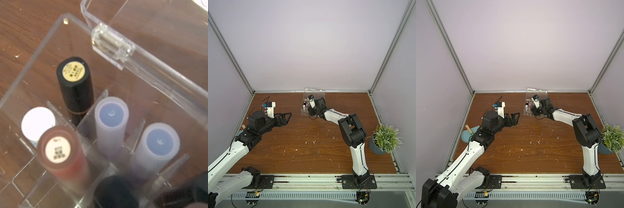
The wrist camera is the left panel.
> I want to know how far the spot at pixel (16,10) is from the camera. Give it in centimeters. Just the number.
27.3
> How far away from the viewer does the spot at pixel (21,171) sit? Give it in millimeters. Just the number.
176
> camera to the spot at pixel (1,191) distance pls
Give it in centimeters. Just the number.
16.8
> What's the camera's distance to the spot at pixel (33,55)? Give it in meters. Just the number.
0.238
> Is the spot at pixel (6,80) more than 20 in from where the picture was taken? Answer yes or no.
no
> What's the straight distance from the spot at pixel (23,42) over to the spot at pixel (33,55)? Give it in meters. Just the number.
0.025
